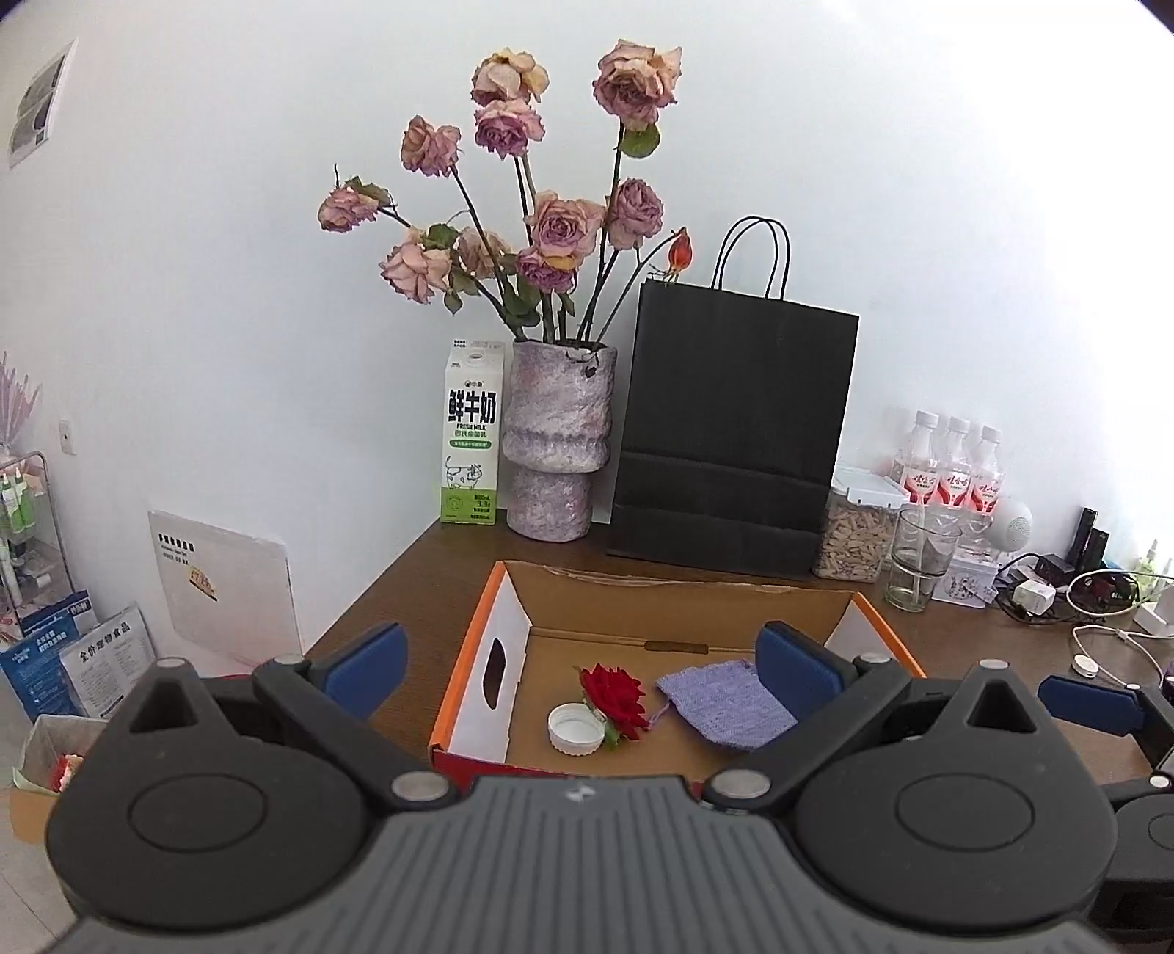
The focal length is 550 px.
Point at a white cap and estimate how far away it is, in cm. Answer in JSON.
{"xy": [574, 728], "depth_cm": 35.3}
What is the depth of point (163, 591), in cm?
99.3
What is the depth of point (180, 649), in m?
1.050
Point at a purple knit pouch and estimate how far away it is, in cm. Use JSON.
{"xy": [723, 701], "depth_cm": 39.9}
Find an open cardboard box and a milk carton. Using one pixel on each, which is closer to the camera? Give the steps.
Open cardboard box: pixel (506, 609), depth ~ 43.1 cm
Milk carton: pixel (473, 433), depth ~ 66.8 cm
Depths: 43.1 < 66.8
Closer: open cardboard box
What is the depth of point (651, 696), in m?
0.417
